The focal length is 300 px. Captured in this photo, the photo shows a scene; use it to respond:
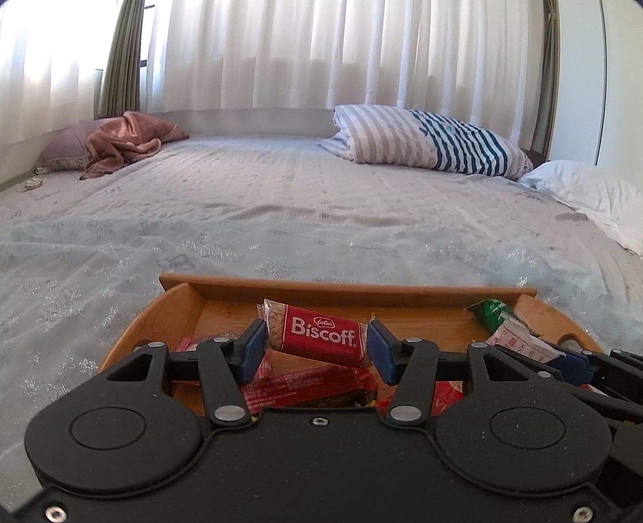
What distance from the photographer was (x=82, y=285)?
0.730ft

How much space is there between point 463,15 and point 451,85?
0.46m

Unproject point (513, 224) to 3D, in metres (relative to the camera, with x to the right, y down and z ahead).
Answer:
(0.434, -0.067, 0.576)

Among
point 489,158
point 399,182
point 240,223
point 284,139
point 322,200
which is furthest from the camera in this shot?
point 284,139

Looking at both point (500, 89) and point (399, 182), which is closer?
point (399, 182)

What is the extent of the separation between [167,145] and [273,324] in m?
1.20

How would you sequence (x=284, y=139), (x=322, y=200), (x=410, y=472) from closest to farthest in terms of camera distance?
(x=410, y=472) < (x=322, y=200) < (x=284, y=139)

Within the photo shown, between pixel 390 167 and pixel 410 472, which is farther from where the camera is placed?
pixel 390 167

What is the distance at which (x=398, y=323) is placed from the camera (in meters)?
0.23

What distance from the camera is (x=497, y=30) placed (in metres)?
1.10

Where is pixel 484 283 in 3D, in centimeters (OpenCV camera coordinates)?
(18.7, 3.4, 30.9)

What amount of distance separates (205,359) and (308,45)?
1492 millimetres

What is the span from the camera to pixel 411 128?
3.226 ft

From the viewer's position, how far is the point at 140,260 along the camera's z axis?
10.81 inches

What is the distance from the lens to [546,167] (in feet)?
3.13

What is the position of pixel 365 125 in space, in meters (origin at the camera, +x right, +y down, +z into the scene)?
(0.150, -0.433, 0.945)

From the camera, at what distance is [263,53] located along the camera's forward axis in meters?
1.17

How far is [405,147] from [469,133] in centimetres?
42.4

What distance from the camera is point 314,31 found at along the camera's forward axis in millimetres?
1139

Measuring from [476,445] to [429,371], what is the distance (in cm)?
3.4

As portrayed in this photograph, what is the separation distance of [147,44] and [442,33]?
150.4 centimetres

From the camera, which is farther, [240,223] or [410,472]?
[240,223]

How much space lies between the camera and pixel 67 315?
18.5 cm
